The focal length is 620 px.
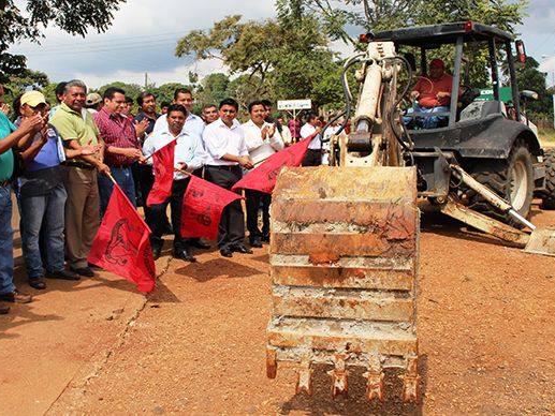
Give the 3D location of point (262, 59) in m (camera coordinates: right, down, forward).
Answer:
(-0.70, -6.89, 28.93)

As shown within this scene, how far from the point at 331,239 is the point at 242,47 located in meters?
27.9

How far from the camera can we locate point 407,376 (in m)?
2.91

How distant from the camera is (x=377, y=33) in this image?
8084 mm

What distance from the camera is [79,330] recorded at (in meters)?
4.62

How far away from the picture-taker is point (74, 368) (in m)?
3.95

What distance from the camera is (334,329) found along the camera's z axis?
119 inches

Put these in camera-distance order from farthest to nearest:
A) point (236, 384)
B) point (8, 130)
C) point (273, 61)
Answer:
point (273, 61) > point (8, 130) > point (236, 384)

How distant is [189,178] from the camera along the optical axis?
702 cm

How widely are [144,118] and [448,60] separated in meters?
5.96

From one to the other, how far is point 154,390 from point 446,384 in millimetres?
1721

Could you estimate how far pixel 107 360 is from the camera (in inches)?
162

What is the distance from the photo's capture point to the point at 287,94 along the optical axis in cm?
2206

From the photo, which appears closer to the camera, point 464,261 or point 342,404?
point 342,404

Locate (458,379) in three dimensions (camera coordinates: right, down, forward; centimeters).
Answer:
(109, 103, 377)

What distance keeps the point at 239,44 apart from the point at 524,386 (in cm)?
2782

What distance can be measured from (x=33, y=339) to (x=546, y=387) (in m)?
3.39

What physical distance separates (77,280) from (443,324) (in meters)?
3.40

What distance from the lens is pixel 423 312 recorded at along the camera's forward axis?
497 centimetres

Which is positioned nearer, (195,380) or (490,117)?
(195,380)

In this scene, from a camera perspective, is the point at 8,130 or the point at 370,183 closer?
the point at 370,183

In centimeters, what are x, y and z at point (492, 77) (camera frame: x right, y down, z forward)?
(285, -173, 830)

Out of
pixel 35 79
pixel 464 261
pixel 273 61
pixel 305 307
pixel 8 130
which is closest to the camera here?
pixel 305 307
